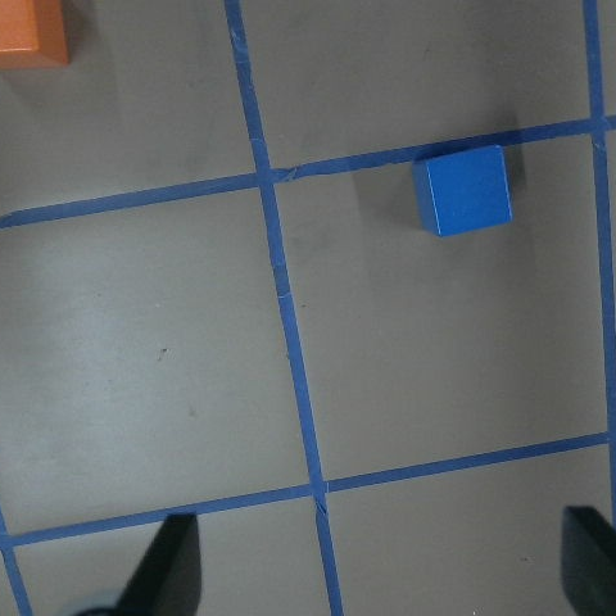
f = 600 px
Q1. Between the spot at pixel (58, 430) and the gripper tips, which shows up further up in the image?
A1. In the image, the spot at pixel (58, 430) appears further up.

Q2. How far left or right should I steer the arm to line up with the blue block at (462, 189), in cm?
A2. It's 6.9 centimetres to the right.

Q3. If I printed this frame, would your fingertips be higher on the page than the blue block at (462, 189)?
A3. No.

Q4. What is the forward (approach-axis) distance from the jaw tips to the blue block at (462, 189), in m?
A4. 0.230 metres or so.

